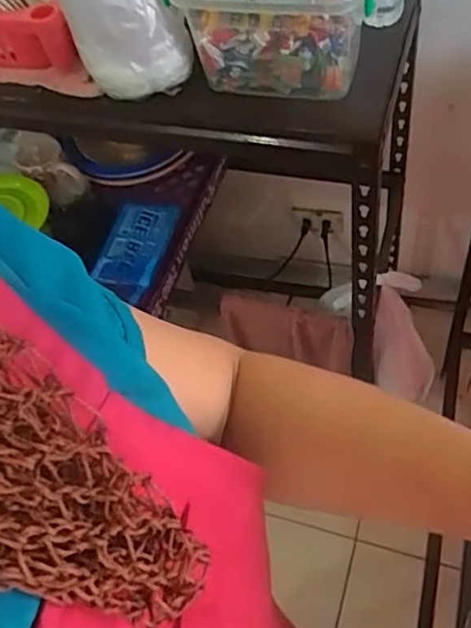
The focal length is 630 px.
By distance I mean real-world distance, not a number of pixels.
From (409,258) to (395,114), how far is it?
1.772 feet

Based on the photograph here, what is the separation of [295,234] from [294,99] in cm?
85.0

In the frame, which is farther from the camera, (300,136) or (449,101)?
(449,101)

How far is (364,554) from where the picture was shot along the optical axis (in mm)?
1276

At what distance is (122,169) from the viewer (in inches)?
44.82

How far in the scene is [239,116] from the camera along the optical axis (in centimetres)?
72.3

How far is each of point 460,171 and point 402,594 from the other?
0.856 metres

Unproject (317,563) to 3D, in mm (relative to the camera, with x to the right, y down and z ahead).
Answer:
(169, 501, 1291)

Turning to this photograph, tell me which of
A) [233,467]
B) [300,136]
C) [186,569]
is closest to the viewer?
[186,569]

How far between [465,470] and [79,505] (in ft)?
0.594

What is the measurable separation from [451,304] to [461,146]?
1.444ft

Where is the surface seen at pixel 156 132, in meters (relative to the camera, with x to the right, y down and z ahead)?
(-0.096, -0.223, 0.769)

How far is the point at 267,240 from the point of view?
1.629 meters

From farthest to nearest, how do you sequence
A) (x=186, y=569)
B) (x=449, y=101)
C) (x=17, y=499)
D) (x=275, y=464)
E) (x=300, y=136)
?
(x=449, y=101) → (x=300, y=136) → (x=275, y=464) → (x=186, y=569) → (x=17, y=499)

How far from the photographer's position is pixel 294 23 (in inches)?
24.23

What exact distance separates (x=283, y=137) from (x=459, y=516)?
525 mm

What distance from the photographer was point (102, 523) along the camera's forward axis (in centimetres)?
18.7

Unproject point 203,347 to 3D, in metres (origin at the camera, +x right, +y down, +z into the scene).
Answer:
(-0.017, 0.018, 0.352)

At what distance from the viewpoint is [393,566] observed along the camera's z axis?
1.250 m

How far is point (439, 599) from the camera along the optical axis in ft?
4.006

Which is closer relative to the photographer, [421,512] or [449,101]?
[421,512]

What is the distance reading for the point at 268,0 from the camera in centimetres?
59.8
